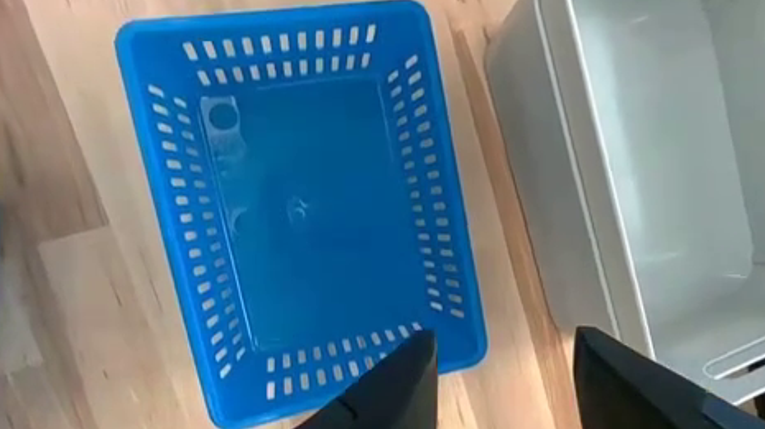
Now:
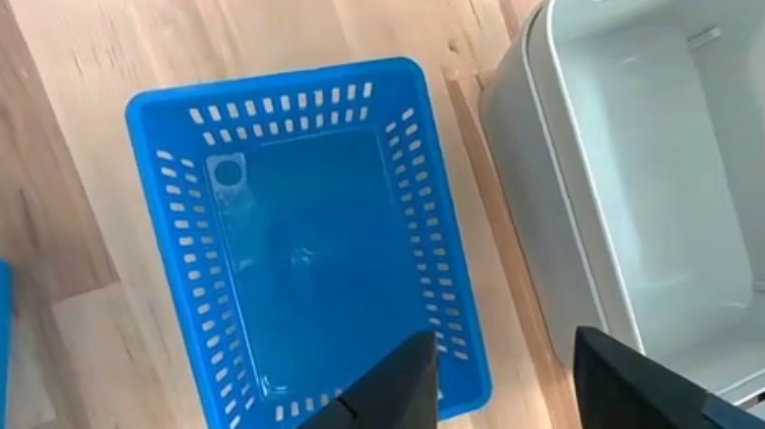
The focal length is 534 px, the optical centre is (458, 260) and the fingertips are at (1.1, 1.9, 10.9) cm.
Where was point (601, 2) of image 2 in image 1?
out of view
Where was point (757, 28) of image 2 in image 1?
out of view
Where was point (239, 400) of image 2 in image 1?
[230, 349]
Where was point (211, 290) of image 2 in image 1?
[203, 236]
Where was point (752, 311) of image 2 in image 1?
[751, 282]
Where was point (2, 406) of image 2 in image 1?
out of view
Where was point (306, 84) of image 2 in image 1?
[307, 23]
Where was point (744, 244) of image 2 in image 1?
[747, 215]
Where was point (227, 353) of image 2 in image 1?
[218, 300]
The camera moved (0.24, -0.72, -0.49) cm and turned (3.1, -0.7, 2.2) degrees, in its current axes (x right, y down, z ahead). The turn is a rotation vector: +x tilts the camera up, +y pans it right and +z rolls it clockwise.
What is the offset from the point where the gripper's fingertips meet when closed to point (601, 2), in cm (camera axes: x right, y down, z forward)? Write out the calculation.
Same point in image 1: out of view, so can't triangulate
Depth ≈ 24.2 cm
Right of the camera = (x − centre x) × depth / focal length = (601 − 458) × 24.2 / 534 = 6.5 cm
Down from the camera = (y − centre y) × depth / focal length = (2 − 260) × 24.2 / 534 = -11.7 cm
From the fingertips = (right, down, depth) − fingertips = (6.5, -11.7, 24.2) − (1.1, 1.9, 10.9) = (5.4, -13.6, 13.3) cm
If I closed now, would that point be between the fingertips? no
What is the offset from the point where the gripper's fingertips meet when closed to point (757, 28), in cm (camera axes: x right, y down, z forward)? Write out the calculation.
Same point in image 1: out of view, so can't triangulate
Depth ≈ 25.7 cm
Right of the camera ≈ 14.5 cm
Down from the camera ≈ -11.3 cm
From the fingertips = (right, down, depth) − fingertips = (14.5, -11.3, 25.7) − (1.1, 1.9, 10.9) = (13.4, -13.2, 14.8) cm
If I closed now, would that point be between the fingertips? no
